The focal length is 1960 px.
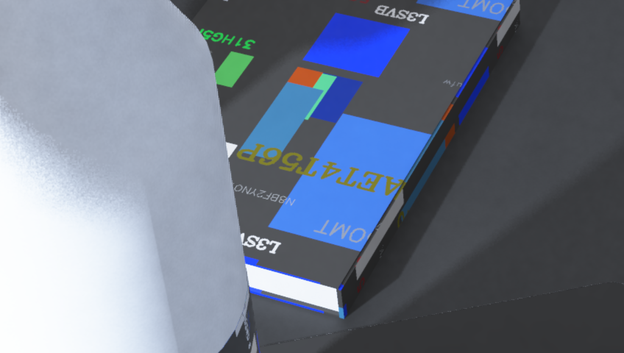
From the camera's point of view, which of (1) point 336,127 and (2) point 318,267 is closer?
(2) point 318,267

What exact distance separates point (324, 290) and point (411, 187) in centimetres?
6.6

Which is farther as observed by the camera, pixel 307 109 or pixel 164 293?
pixel 307 109

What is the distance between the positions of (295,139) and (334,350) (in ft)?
0.36

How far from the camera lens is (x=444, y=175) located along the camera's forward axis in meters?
0.81

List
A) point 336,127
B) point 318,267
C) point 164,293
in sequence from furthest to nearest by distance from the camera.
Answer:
point 336,127
point 318,267
point 164,293

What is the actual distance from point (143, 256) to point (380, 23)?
38.0 cm

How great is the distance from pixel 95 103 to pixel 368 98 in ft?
1.18

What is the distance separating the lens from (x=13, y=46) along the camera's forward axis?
1.508ft

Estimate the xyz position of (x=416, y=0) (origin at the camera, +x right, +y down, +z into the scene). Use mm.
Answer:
(46, -78, 864)

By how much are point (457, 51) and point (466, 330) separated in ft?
0.50

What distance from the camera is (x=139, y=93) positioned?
1.555 feet

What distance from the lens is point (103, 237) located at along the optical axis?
48.1cm

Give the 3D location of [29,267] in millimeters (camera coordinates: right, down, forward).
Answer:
(-70, 22, 484)

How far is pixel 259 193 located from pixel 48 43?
0.33 m

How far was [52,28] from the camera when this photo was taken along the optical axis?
0.46m

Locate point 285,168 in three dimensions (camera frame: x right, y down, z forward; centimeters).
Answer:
(-1.1, -0.3, 79.1)

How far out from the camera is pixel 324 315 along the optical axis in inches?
29.66

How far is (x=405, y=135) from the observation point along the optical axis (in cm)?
79.9

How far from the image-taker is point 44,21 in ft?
1.51

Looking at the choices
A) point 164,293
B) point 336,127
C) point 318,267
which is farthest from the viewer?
point 336,127

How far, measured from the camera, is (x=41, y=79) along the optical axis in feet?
1.52

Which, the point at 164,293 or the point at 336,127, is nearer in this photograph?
the point at 164,293
